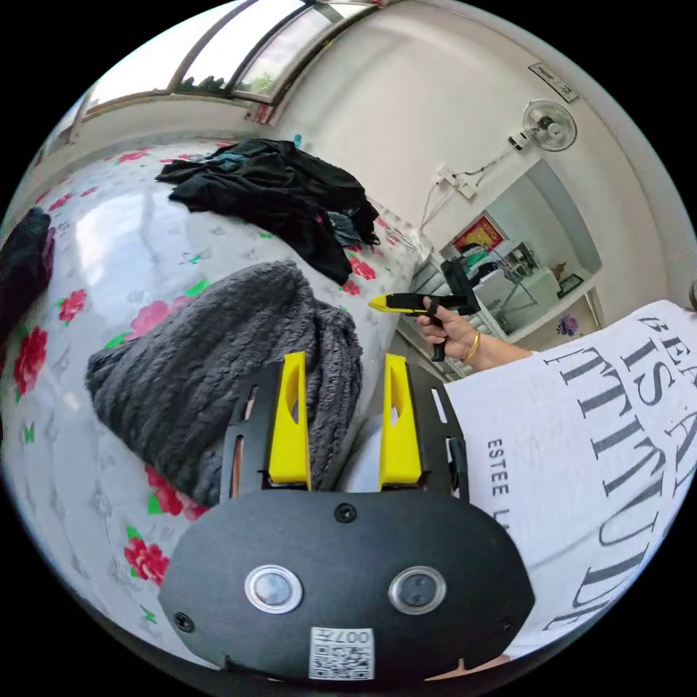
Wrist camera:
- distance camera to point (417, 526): 42 mm
